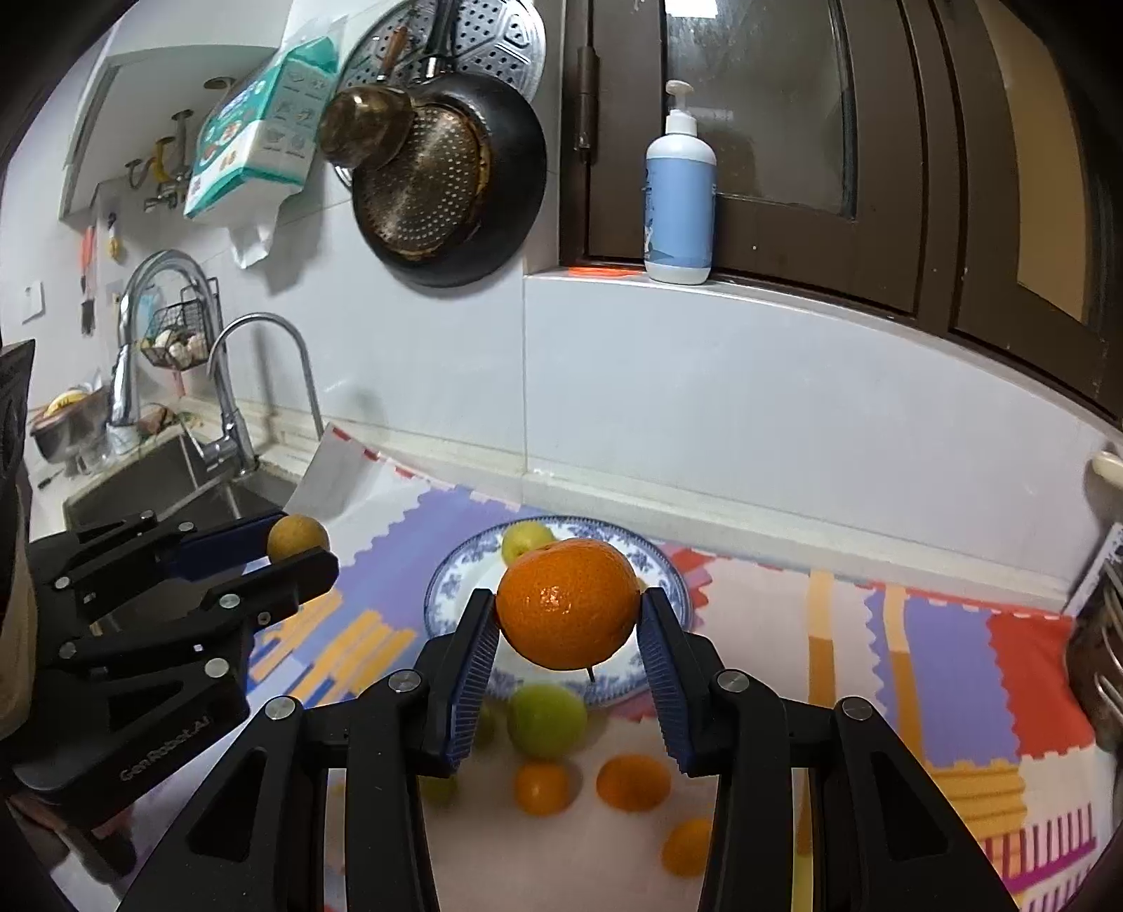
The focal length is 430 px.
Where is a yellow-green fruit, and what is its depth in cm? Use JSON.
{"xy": [524, 537], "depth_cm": 36.7}
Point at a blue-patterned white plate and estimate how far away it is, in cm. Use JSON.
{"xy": [477, 565], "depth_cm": 38.6}
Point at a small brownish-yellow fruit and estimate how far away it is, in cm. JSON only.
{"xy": [294, 533], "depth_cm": 13.0}
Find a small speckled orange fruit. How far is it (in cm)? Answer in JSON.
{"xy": [688, 843], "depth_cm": 16.3}
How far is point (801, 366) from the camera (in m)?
0.31
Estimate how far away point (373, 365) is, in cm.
48.2
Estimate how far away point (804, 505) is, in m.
0.36
